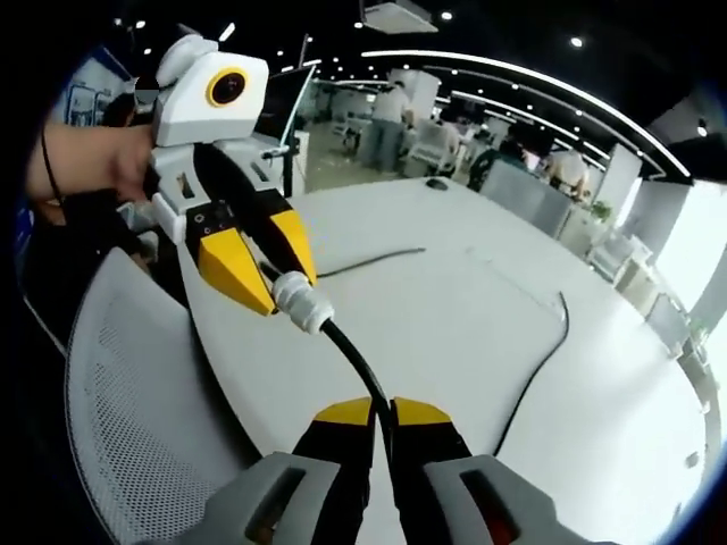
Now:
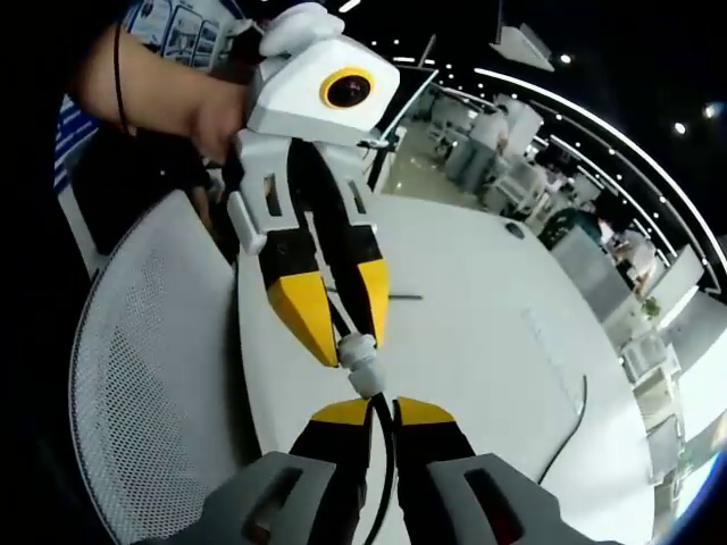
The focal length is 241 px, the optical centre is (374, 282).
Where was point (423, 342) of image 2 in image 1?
[377, 306]
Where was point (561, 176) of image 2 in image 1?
[473, 125]
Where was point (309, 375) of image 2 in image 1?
[281, 372]
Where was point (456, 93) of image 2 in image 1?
[349, 83]
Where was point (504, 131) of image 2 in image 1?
[406, 102]
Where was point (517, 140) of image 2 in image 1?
[420, 106]
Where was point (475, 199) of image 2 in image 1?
[395, 174]
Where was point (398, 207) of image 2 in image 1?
[317, 200]
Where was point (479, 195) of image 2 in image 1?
[399, 170]
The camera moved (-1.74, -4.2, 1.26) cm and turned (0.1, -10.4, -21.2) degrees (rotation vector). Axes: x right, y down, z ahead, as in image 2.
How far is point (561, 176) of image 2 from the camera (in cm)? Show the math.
Match in image 1: (473, 125)
Lens distortion: too large to triangulate
Depth by eye ≈ 250.5 cm
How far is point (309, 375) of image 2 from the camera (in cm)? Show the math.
Match in image 1: (281, 372)
Lens distortion: too large to triangulate
Depth by eye ≈ 26.8 cm
